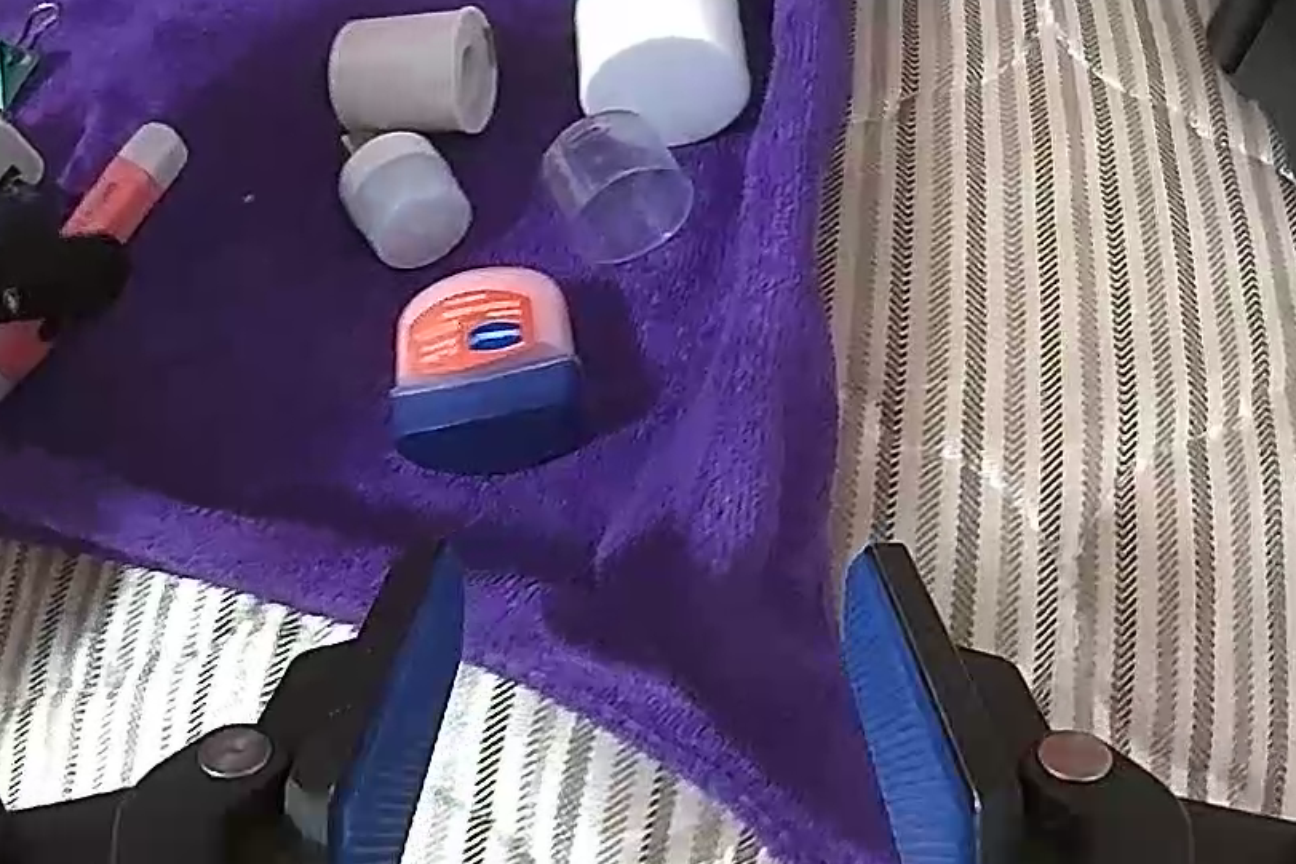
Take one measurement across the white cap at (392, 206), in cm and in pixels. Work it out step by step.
Physical span ≈ 2.3 cm
Opposite edges: (359, 229), (448, 169)
Span in pixels = √((448 - 359)² + (229 - 169)²) = 107 px
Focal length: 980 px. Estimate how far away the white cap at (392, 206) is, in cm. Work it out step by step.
Depth = focal length × physical span / span in pixels = 980 × 2.3 / 107 = 21.1 cm
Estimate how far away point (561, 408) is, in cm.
17.5
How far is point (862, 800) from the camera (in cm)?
13.1
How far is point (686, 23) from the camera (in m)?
0.190
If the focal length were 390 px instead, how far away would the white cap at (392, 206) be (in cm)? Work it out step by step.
Depth = focal length × physical span / span in pixels = 390 × 2.3 / 107 = 8.4 cm
